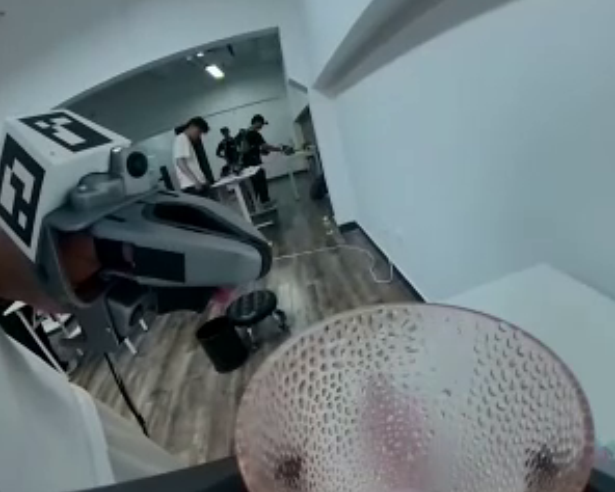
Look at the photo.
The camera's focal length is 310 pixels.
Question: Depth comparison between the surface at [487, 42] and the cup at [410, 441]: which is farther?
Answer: As for the surface at [487, 42] and the cup at [410, 441], the farther away is the surface at [487, 42].

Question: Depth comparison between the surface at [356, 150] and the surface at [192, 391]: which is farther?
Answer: As for the surface at [356, 150] and the surface at [192, 391], the farther away is the surface at [356, 150].

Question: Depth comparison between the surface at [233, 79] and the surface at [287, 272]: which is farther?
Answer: As for the surface at [233, 79] and the surface at [287, 272], the farther away is the surface at [233, 79].

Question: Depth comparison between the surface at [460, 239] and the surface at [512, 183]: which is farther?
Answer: As for the surface at [460, 239] and the surface at [512, 183], the farther away is the surface at [460, 239].

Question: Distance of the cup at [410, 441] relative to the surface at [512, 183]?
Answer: Straight-line distance, the surface at [512, 183] to the cup at [410, 441]: 2.7 feet.

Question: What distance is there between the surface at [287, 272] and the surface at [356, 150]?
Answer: The distance separating the surface at [287, 272] and the surface at [356, 150] is roughly 4.0 feet.

